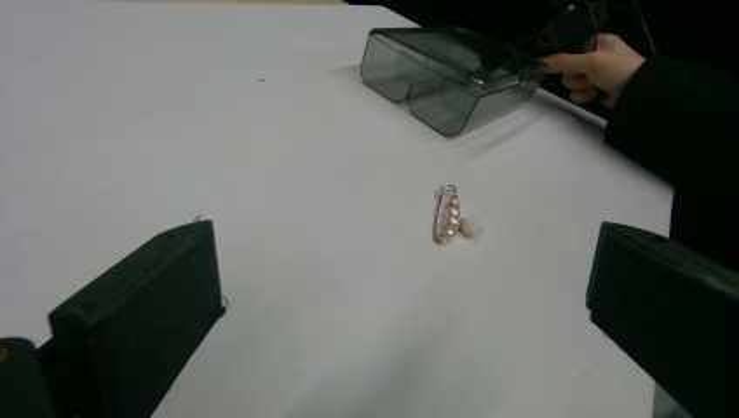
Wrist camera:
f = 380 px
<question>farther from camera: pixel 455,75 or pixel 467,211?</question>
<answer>pixel 455,75</answer>
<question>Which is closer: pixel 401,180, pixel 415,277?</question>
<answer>pixel 415,277</answer>
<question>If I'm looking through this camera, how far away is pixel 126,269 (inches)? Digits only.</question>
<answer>2.6</answer>
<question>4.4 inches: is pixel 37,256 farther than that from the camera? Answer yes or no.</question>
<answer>yes</answer>
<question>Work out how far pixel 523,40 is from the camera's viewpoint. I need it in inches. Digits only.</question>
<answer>17.7</answer>
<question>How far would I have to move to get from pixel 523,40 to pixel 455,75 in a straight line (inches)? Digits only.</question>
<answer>8.3</answer>
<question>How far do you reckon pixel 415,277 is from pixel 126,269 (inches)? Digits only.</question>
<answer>6.0</answer>
